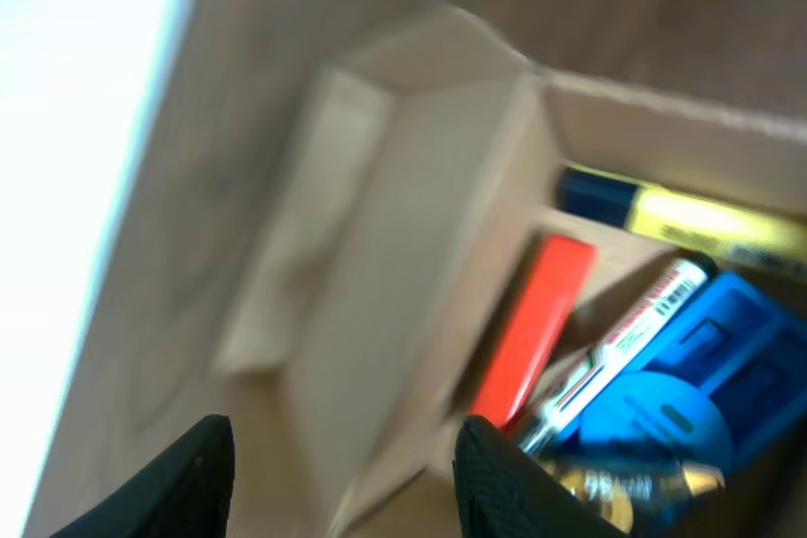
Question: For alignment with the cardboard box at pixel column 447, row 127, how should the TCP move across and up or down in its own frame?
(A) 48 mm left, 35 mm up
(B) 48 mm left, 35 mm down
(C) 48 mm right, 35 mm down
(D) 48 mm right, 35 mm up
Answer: D

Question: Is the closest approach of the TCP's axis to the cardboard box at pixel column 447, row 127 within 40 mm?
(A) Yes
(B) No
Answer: B

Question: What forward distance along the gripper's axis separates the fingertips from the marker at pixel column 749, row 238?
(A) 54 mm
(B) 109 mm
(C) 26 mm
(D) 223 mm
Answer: B

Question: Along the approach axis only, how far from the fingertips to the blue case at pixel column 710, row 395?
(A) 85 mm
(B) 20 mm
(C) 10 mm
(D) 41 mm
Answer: A

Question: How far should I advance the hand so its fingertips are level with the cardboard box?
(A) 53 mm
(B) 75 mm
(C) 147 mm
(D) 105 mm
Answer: C

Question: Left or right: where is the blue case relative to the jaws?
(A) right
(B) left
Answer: A

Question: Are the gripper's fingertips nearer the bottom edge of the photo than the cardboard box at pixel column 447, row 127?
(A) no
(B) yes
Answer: B

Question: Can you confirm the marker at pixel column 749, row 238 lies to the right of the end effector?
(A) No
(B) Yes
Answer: B

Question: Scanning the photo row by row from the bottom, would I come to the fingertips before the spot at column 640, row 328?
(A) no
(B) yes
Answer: B

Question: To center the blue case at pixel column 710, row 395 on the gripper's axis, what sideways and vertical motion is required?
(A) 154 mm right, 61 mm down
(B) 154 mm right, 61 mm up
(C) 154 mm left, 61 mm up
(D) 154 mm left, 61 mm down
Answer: A

